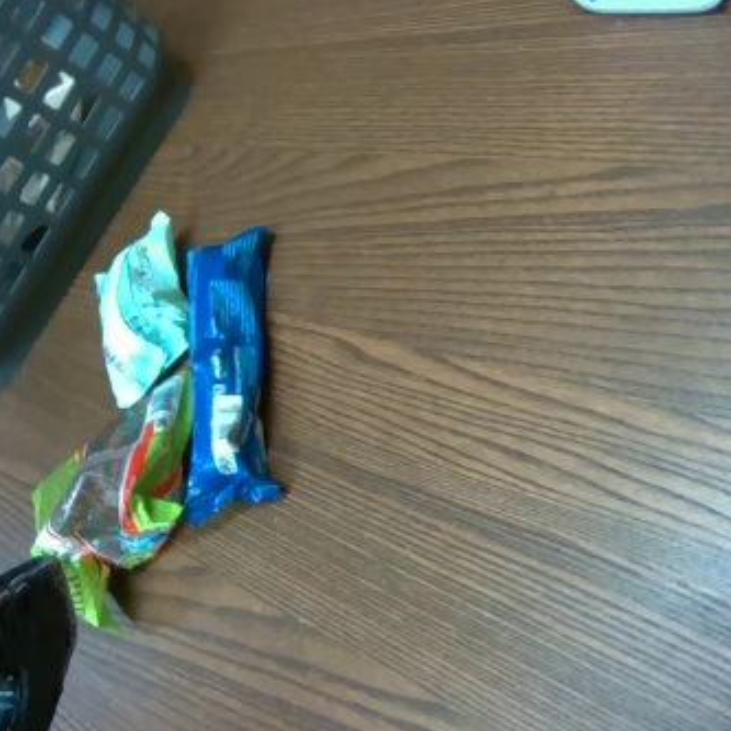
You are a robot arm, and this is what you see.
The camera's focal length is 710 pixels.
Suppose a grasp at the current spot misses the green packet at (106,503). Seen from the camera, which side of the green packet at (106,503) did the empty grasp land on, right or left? Right
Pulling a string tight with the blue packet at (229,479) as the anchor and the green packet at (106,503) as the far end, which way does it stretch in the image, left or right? Left
